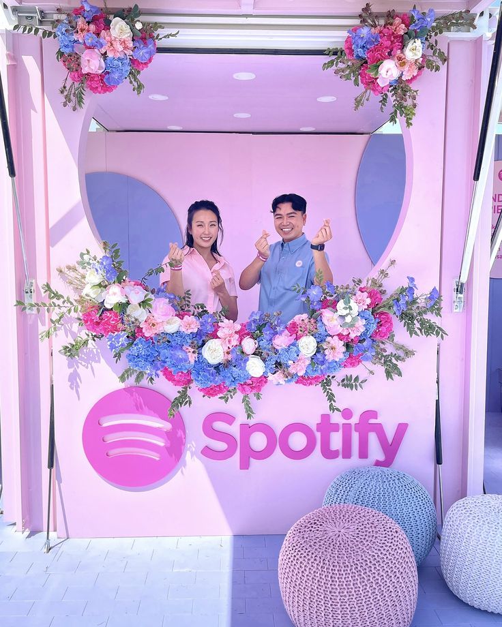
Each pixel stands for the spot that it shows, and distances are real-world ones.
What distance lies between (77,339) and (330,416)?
140 centimetres

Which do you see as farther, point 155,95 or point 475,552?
point 155,95

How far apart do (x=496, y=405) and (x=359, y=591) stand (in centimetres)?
411

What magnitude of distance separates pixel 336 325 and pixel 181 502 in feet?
4.25

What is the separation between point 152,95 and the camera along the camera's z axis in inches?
164

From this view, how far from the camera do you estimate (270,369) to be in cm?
271

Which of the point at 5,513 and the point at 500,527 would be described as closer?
the point at 500,527

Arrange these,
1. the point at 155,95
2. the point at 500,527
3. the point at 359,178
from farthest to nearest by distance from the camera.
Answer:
the point at 359,178, the point at 155,95, the point at 500,527

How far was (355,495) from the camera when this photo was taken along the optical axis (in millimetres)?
2648

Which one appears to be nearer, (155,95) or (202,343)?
(202,343)

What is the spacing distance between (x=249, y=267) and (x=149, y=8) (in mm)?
1716

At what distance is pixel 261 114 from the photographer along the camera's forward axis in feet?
15.8

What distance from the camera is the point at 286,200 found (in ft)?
14.4

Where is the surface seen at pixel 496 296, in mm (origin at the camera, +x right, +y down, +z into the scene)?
(2457, -167, 5578)

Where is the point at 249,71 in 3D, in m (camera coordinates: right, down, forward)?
(-0.01, -1.46, 3.36)

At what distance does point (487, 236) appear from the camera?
3.01 meters

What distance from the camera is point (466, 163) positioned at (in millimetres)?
2959

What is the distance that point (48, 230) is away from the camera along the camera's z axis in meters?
2.91

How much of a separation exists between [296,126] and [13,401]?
368 centimetres

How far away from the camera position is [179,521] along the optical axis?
3035mm

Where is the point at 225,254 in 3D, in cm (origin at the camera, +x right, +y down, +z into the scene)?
(-25, -59, 555)

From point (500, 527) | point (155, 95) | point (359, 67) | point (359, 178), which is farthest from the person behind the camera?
point (359, 178)

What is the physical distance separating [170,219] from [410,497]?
3.71 m
